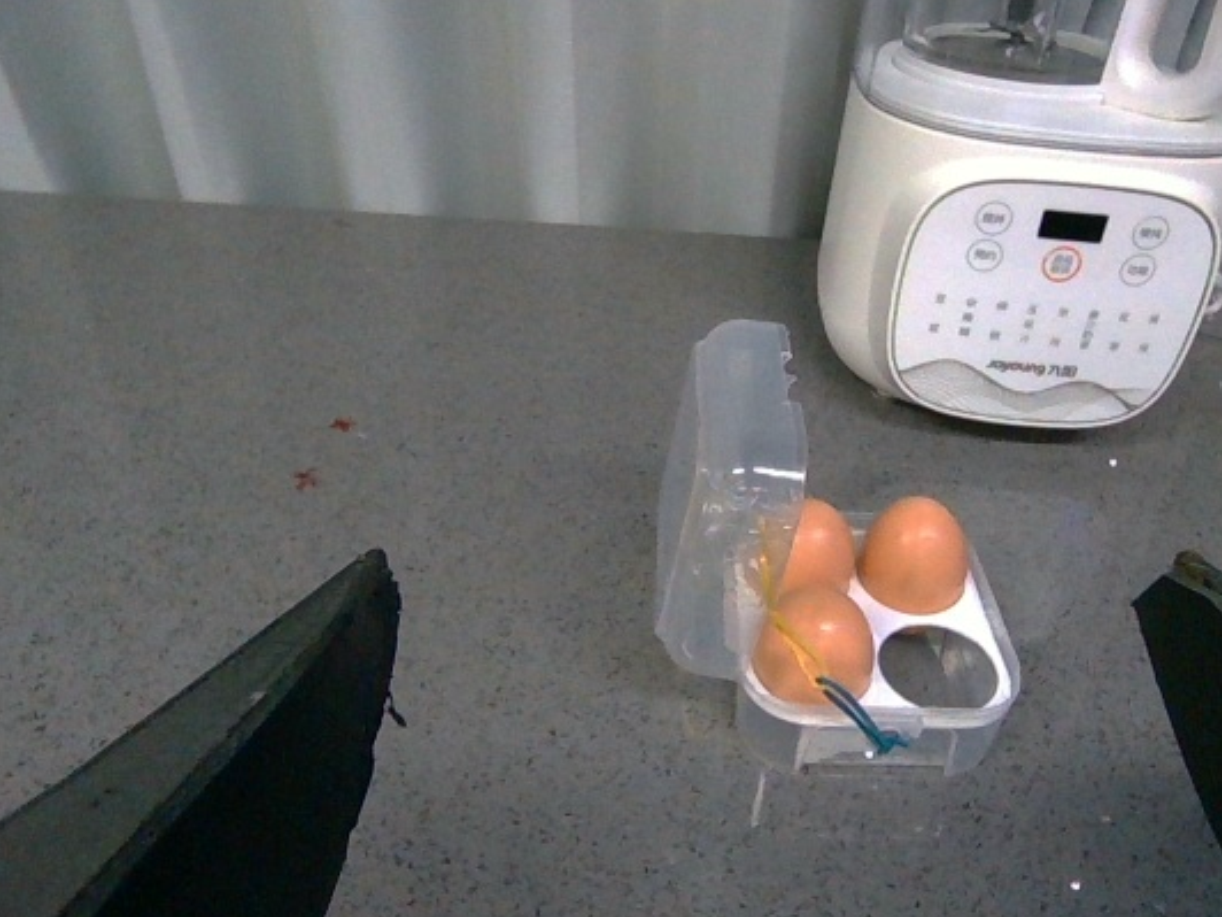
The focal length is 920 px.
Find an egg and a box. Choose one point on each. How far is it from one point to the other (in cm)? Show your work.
Egg: at (915, 550), depth ≈ 34.4 cm
Box: at (947, 676), depth ≈ 32.8 cm
Offset in the image plane ≈ 4.3 cm
Depth offset = 34.4 - 32.8 = 1.6 cm
Total distance = √(offset in the image plane² + depth offset²) = √(4.3² + 1.6²) = 4.6 cm
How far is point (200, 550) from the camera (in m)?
0.401
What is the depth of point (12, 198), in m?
0.743
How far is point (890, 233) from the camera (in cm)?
45.6
